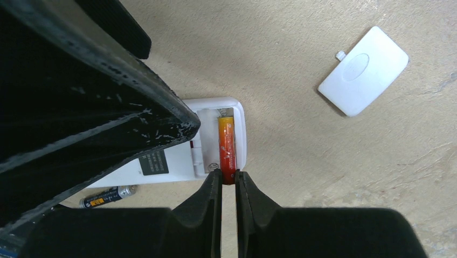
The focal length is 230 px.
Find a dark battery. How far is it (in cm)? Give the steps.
Position in the image: (116, 193)
Endpoints: (79, 205), (135, 187)
Span in pixels = √((135 - 79)² + (205 - 187)²) = 59 px
Physical span ≈ 4.3 cm
Depth = focal length · physical span / span in pixels = 230 · 4.3 / 59 = 16.8 cm
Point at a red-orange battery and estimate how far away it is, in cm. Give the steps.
Position in the image: (227, 156)
Endpoints: (225, 117), (229, 184)
Span in pixels = √((229 - 225)² + (184 - 117)²) = 67 px
Physical span ≈ 4.0 cm
Depth = focal length · physical span / span in pixels = 230 · 4.0 / 67 = 13.7 cm
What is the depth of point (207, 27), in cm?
13.5
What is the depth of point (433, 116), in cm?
16.4
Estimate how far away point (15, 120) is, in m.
0.053
